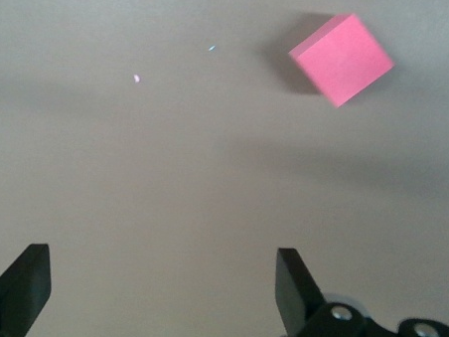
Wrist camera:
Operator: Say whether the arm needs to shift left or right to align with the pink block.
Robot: Right.
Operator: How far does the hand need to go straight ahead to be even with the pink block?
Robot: 0.19 meters.
